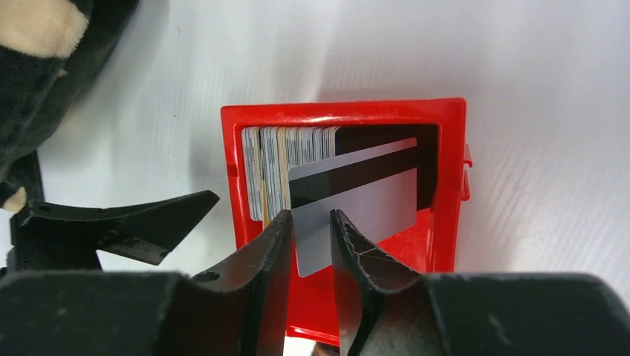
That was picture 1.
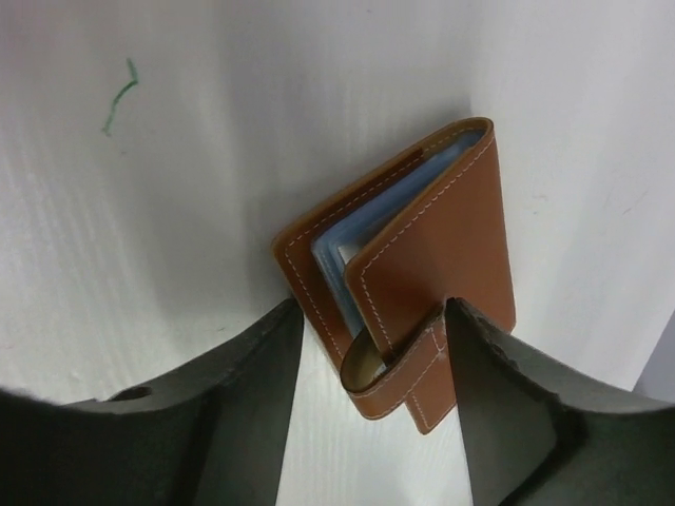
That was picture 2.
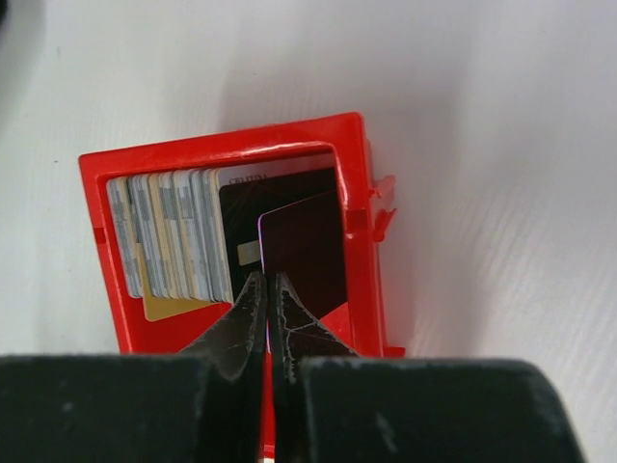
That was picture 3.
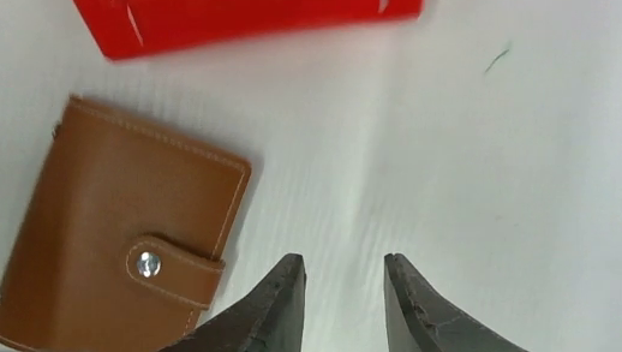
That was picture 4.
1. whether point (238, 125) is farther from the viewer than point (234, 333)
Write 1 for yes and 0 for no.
1
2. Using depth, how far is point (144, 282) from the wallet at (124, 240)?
1.9 centimeters
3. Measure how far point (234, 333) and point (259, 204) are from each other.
14.2 centimeters
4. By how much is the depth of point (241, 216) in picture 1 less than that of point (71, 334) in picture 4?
3.4 centimeters
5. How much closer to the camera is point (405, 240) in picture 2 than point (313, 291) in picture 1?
12.1 centimeters
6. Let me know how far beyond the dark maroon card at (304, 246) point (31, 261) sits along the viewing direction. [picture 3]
13.5 centimeters
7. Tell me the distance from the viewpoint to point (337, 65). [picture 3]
20.1 centimeters
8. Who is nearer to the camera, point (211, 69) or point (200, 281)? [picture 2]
point (211, 69)
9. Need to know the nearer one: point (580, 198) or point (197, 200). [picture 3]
point (197, 200)
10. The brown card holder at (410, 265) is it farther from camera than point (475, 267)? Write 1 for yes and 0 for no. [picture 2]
0
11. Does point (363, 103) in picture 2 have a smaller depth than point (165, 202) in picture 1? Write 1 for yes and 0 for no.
1
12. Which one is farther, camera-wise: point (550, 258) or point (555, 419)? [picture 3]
point (550, 258)
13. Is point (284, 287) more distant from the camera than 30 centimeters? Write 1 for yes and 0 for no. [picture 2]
0
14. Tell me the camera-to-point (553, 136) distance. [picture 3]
18.3 centimeters
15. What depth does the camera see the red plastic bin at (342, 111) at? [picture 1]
14.7 centimeters
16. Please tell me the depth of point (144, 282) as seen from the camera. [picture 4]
21.4 centimeters
